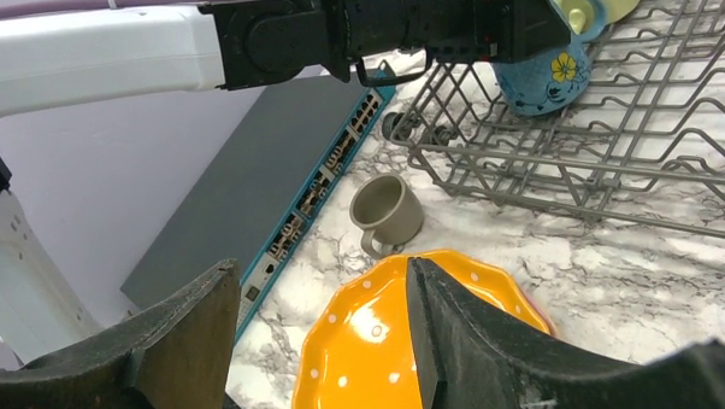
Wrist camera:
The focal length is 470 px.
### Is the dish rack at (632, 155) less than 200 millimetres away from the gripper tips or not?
no

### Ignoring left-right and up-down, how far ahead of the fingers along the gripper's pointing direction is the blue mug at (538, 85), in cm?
Looks like 28 centimetres.

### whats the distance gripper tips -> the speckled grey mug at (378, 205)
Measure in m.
Looks like 0.37 metres.

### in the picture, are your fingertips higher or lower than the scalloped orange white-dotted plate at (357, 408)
In the picture, the fingertips appear higher than the scalloped orange white-dotted plate at (357, 408).

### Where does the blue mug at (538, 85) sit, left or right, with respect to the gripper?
Right for the blue mug at (538, 85).

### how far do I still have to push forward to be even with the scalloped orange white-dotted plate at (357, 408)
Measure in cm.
Approx. 3 centimetres.

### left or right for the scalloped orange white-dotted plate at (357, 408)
For the scalloped orange white-dotted plate at (357, 408), it's right.

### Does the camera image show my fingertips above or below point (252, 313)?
The fingertips appear above point (252, 313) in the camera image.

